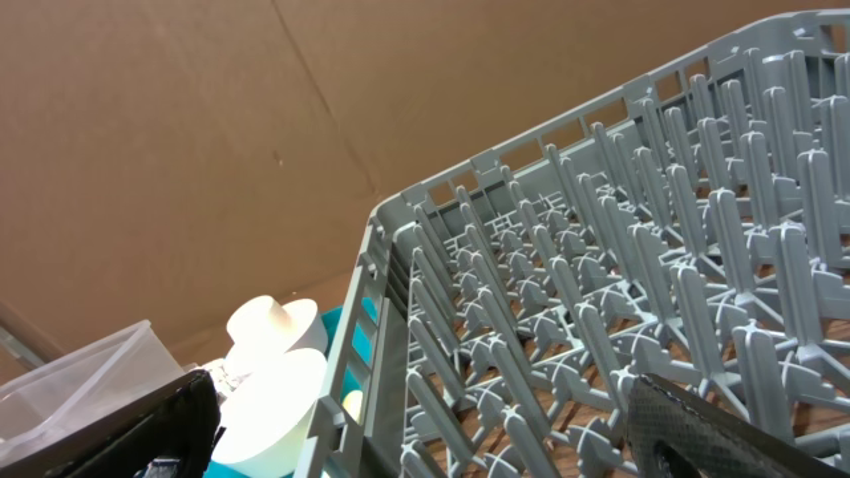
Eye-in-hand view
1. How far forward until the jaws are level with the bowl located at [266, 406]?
about 0.207 m
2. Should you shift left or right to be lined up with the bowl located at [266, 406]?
left
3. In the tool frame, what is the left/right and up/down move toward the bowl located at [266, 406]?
left by 0.137 m / down by 0.220 m
